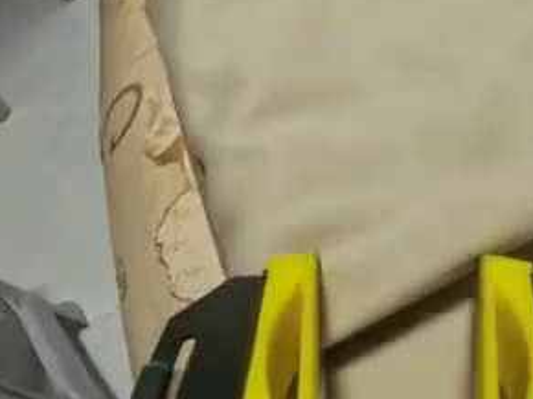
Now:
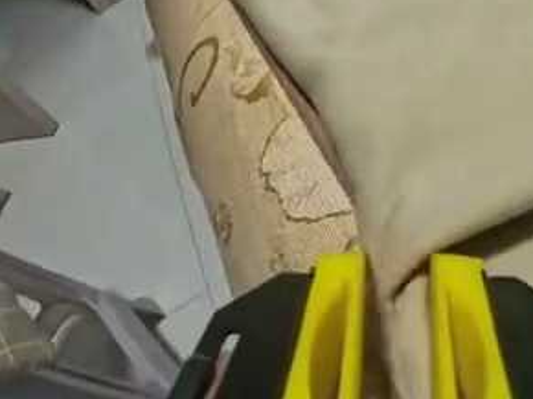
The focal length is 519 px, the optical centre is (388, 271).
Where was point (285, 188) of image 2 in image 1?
[175, 264]
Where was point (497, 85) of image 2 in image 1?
[388, 191]
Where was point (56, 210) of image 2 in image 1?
out of view
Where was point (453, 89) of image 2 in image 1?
[343, 189]
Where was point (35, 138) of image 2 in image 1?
out of view
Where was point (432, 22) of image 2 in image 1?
[340, 111]
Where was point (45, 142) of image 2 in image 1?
out of view
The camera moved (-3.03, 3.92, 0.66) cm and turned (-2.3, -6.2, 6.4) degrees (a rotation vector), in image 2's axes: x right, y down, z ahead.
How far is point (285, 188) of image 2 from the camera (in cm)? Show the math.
Match in image 1: (175, 264)
Lens distortion: too large to triangulate
Depth by eye ≈ 26.2 cm
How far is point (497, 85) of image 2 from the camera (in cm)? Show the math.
Match in image 1: (388, 191)
Lens distortion: too large to triangulate
Depth by eye ≈ 23.4 cm
